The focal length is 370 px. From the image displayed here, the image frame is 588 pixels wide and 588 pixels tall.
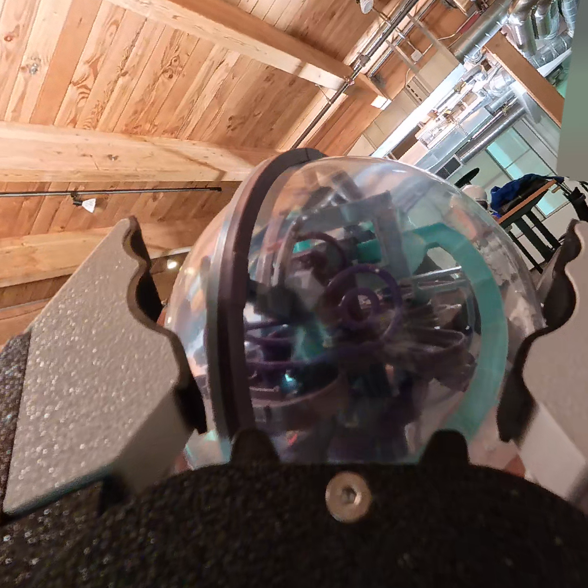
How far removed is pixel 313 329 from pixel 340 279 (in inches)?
0.72

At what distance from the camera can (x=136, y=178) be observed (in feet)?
9.71

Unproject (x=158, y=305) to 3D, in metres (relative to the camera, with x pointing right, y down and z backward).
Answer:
(-0.036, 0.002, -0.112)

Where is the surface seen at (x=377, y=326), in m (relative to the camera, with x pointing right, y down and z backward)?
(0.028, 0.010, -0.121)

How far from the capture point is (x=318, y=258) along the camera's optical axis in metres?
0.13

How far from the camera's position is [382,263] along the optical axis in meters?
0.13

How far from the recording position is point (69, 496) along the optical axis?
0.212 ft

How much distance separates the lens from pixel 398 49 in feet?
10.94

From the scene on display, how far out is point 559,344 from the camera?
71mm

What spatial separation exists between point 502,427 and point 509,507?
0.03 m

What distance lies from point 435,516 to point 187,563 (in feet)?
0.10

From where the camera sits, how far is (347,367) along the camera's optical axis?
0.389ft

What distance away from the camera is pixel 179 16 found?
1.93 metres

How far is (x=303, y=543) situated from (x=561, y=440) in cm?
4.3

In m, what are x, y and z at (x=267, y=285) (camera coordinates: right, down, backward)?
(-0.007, -0.004, -0.122)

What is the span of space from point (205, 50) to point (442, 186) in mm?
3110

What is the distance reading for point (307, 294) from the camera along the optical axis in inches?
4.83
